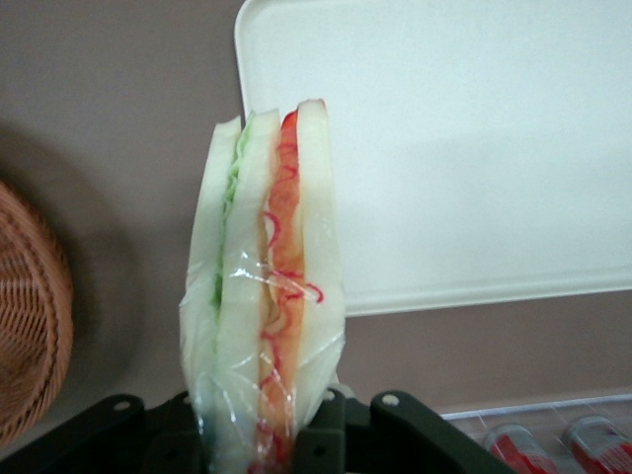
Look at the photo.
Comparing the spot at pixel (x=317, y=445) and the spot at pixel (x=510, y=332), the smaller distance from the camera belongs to the spot at pixel (x=317, y=445).
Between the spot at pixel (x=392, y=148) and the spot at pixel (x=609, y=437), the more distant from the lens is the spot at pixel (x=609, y=437).
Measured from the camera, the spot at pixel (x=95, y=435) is 9.1 cm away.
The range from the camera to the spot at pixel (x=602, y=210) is 33.1 cm.
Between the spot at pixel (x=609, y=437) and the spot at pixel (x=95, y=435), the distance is 46.0 cm.
